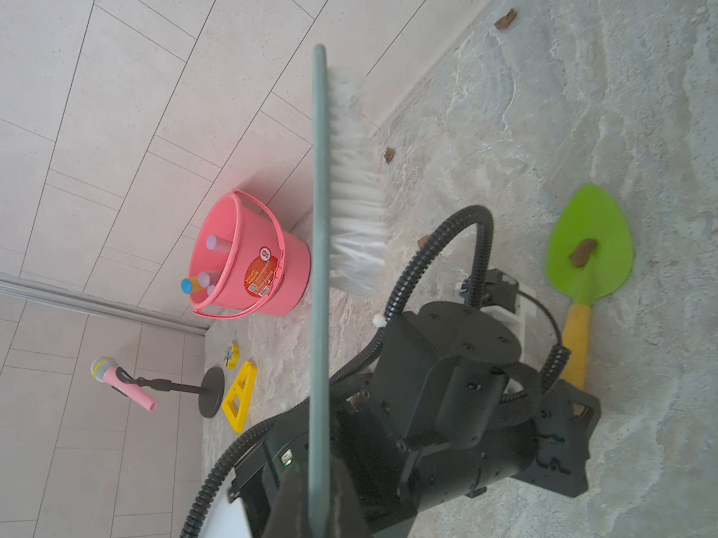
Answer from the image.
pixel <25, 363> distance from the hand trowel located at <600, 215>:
103.2 centimetres
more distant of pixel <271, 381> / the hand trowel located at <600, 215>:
pixel <271, 381>
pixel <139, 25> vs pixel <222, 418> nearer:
pixel <139, 25>
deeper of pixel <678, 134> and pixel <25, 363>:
pixel <25, 363>
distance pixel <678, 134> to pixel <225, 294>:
57.9 centimetres
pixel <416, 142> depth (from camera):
60.0 centimetres
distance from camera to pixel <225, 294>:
60.0 centimetres
